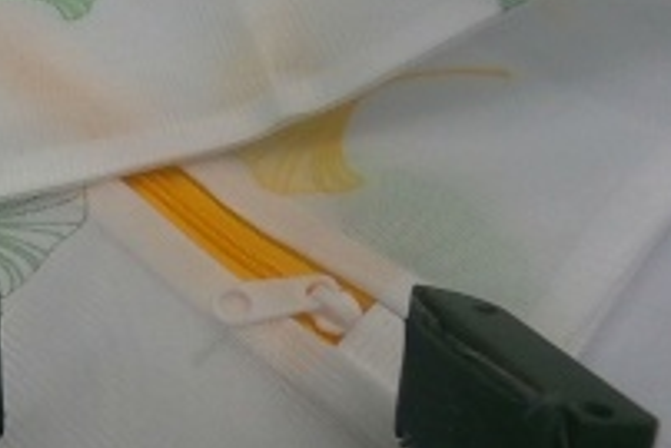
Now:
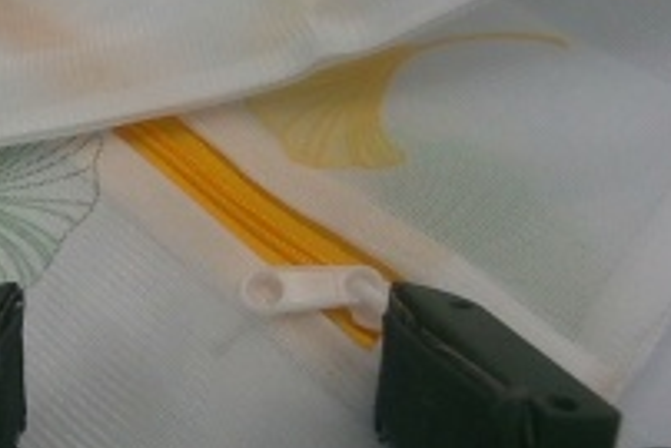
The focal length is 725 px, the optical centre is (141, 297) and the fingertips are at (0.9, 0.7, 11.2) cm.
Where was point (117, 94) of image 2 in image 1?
[98, 144]
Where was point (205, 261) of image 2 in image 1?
[182, 276]
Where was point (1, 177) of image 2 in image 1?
[1, 206]
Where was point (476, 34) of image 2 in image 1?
[428, 72]
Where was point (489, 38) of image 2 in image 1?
[440, 74]
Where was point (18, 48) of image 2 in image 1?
[3, 102]
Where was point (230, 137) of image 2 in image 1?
[206, 168]
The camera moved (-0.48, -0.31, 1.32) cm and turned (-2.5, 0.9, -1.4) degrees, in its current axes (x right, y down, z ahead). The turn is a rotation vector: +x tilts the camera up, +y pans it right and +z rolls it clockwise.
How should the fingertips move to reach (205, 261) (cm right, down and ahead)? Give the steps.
Same point in image 1: (182, 276)
Lens distortion: small
Corrected for the turn = (182, 276) rotated by (2.5, -0.9, 1.4) degrees = (172, 245)
Shift in x = 172 - 205 = -33 px
Pixels from centre = 172 - 141 = 31 px
Depth = (focal length * move right - pixels from centre * move ahead) / shift = (725 * (-0.48) - 31 * 1.32) / (-33) = (-348 - 40.92) / (-33) = -388.92 / (-33) = 11.8 cm
Right of the camera = (x - centre x) * depth / focal length = (205 - 141) * 11.8 / 725 = 1.0 cm
Down from the camera = (y - centre y) * depth / focal length = (261 - 297) * 11.8 / 725 = -0.6 cm
From the fingertips = (right, down, depth) - fingertips = (1.0, -0.6, 11.8) - (0.9, 0.7, 11.2) = (0.1, -1.3, 0.6) cm
Between the fingers? maybe
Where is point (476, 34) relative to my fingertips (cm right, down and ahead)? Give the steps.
Same point in image 1: (428, 72)
Lens distortion: small
Corrected for the turn = (428, 72) rotated by (2.5, -0.9, 1.4) degrees = (425, 45)
Shift in x = 425 - 476 = -51 px
Pixels from centre = 425 - 141 = 284 px
Depth = (focal length * move right - pixels from centre * move ahead) / shift = (725 * (-0.48) - 284 * 1.32) / (-51) = (-348 - 374.88) / (-51) = -722.88 / (-51) = 14.2 cm
Right of the camera = (x - centre x) * depth / focal length = (476 - 141) * 14.2 / 725 = 6.6 cm
Down from the camera = (y - centre y) * depth / focal length = (34 - 297) * 14.2 / 725 = -5.2 cm
From the fingertips = (right, down, depth) - fingertips = (6.6, -5.2, 14.2) - (0.9, 0.7, 11.2) = (5.7, -5.9, 3.0) cm
Between the fingers? no
